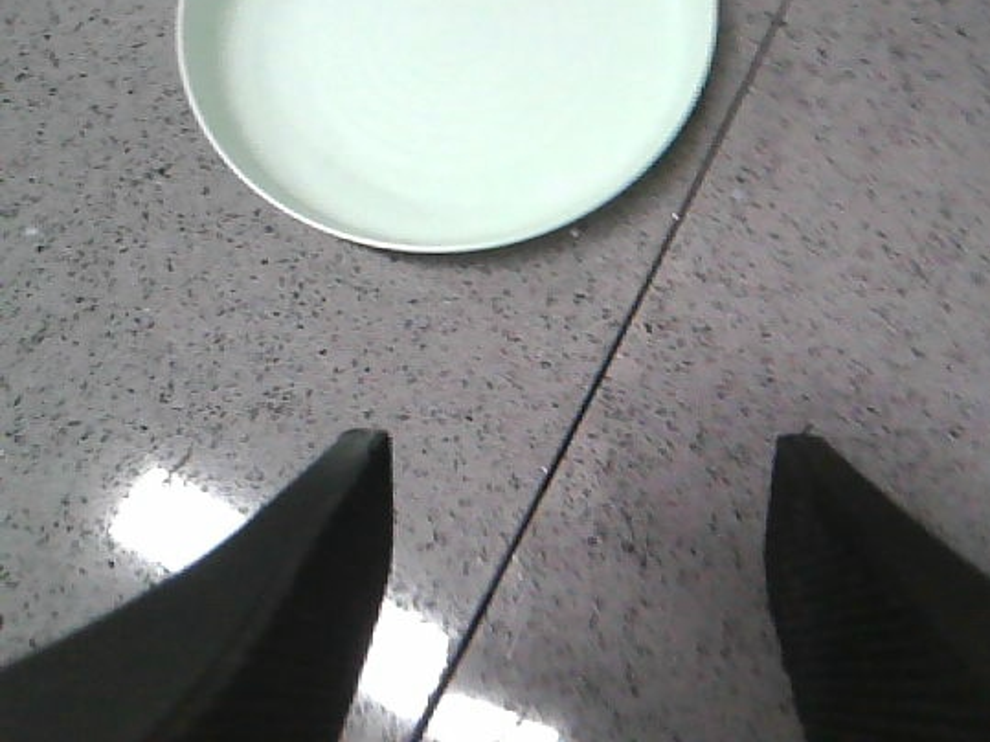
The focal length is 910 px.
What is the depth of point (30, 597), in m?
0.27
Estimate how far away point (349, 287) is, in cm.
29.9
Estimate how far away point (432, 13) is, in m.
0.34
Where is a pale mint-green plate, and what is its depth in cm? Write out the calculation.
Position in the image: (443, 54)
Edges: (179, 56), (709, 56)
Size in pixels = 709 - 179 = 530 px
True size ≈ 18.2 cm
Depth = focal length × true size / size in pixels = 910 × 18.2 / 530 = 31.2 cm
